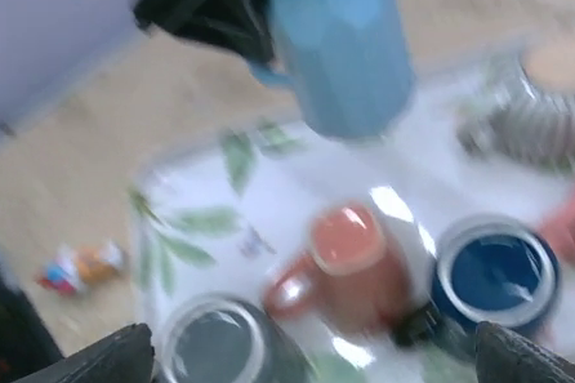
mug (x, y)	x=342, y=41
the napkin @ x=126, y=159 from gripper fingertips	napkin not found
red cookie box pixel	no red cookie box in this image
